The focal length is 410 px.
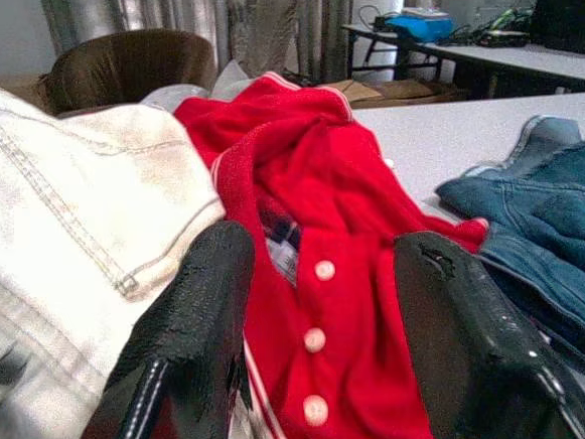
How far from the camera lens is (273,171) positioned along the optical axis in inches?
12.01

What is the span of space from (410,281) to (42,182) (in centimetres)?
17.2

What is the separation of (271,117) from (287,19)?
1.052m

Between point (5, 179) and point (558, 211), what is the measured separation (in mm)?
372

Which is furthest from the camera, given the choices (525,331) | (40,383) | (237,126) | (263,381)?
(237,126)

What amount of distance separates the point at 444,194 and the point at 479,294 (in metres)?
0.364

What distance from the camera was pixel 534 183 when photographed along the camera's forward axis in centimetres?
37.8

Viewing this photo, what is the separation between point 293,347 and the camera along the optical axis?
0.685 ft

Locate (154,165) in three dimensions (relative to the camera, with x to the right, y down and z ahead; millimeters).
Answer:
(-91, -35, 268)

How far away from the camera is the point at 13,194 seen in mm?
171

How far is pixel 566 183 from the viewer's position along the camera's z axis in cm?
38.3

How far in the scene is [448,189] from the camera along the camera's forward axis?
0.407 m

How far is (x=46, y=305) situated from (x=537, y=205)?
1.188ft

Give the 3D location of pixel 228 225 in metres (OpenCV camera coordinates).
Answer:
(-0.015, 0.001, 0.095)

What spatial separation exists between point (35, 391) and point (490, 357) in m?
0.130

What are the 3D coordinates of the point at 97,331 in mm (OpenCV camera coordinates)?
(-66, 38, 137)

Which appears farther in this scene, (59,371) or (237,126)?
(237,126)

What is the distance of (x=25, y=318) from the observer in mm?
133

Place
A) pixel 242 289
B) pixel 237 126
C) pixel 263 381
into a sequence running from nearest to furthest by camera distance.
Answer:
1. pixel 242 289
2. pixel 263 381
3. pixel 237 126

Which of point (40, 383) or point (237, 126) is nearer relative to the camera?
point (40, 383)

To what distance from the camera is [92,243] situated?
0.175 metres

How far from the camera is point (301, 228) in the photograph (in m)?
0.274
